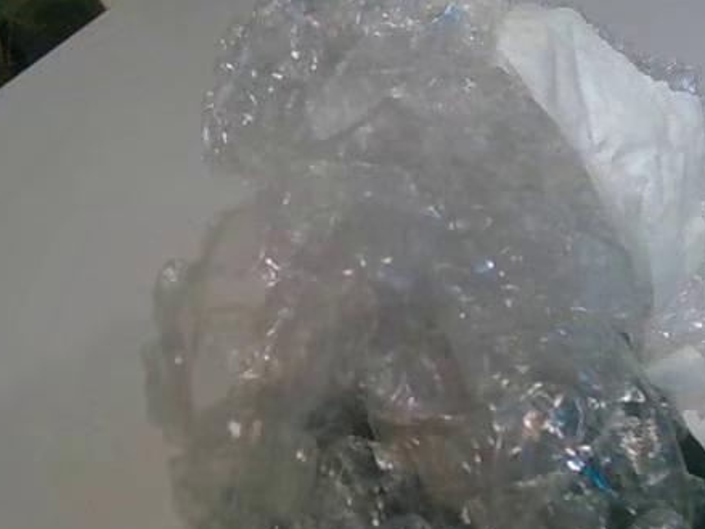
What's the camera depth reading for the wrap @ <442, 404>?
63 millimetres
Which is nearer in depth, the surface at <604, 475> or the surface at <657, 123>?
the surface at <604, 475>
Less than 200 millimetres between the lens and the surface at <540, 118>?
yes
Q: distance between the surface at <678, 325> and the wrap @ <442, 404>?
50 millimetres
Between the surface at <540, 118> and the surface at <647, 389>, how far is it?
35 millimetres
